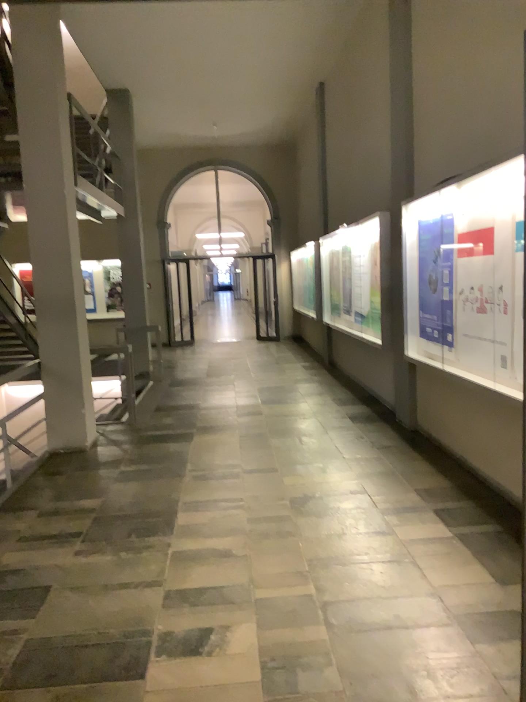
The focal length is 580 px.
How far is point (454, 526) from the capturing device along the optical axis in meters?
3.56

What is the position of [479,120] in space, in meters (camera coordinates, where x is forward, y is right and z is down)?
(4.05, 1.52, -1.55)

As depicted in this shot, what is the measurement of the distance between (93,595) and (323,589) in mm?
1168

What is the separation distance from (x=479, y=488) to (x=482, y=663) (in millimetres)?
1983

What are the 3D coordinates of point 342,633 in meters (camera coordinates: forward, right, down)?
(2.54, 0.35, 1.27)

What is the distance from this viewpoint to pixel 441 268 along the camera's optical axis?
4.78 meters

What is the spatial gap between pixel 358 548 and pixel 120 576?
133 centimetres

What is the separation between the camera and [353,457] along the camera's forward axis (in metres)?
4.88

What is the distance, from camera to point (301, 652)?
2432 millimetres

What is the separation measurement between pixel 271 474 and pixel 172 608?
75.0 inches

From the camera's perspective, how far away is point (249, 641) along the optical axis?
8.24ft

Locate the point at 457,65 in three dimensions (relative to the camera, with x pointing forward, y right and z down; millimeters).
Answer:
(4383, 1477, -2092)

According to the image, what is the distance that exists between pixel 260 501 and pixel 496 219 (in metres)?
2.49

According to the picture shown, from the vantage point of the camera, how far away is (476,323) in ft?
13.5

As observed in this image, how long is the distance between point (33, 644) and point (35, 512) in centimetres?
169

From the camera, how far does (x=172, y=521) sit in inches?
150

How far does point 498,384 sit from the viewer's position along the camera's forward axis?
3.69 m

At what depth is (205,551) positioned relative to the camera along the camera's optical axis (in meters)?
3.38
